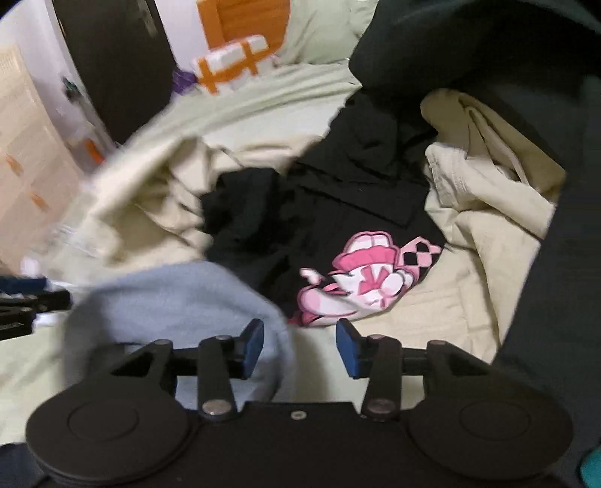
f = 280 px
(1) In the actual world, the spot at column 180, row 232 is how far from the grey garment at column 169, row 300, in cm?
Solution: 10.6 cm or so.
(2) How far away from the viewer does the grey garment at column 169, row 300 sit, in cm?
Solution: Roughly 19.4 cm from the viewpoint.
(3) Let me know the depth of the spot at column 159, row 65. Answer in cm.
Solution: About 111.4 cm.
